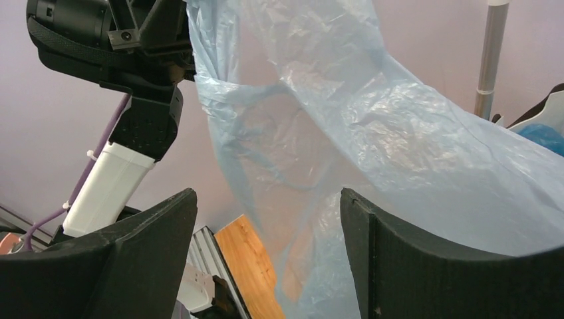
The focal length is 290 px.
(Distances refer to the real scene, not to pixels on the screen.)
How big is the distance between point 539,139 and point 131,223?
56.2 centimetres

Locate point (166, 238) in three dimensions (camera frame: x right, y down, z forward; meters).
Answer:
(-0.043, 0.031, 0.109)

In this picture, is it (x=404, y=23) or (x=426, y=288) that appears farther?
(x=404, y=23)

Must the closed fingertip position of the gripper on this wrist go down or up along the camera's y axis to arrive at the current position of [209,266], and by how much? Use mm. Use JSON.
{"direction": "down", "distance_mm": 291}

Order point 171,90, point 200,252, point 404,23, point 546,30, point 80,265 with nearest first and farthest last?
1. point 80,265
2. point 171,90
3. point 546,30
4. point 404,23
5. point 200,252

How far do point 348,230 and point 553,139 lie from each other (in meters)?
0.493

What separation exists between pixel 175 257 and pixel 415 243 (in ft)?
0.302

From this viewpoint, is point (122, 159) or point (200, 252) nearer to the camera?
point (122, 159)

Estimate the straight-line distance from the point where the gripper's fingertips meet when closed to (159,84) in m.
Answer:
0.198

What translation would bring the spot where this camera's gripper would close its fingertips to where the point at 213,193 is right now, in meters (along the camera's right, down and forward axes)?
(-0.197, 0.091, 0.731)

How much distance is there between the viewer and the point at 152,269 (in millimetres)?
98

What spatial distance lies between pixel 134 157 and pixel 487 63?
0.474m

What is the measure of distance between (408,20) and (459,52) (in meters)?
0.151

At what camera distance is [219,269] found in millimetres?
799

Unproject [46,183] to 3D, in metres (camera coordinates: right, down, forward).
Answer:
(-0.522, 0.057, 0.636)

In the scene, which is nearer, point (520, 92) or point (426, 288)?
point (426, 288)

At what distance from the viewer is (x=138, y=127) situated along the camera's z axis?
0.978 feet

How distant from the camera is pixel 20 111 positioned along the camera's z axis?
553mm

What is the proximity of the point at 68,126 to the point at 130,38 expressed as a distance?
0.533m

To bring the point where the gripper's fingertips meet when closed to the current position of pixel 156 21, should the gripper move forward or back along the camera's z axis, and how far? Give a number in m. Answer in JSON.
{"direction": "forward", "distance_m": 0.035}

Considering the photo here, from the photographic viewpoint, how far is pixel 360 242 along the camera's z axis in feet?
0.371

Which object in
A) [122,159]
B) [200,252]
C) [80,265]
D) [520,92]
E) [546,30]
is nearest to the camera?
[80,265]

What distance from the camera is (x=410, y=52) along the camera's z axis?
0.770 meters

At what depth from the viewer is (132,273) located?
84mm

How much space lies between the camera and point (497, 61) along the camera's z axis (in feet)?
1.273

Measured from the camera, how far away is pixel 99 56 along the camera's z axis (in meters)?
0.247

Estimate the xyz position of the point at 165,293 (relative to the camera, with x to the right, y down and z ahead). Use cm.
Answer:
(-4.4, 5.2, 10.9)
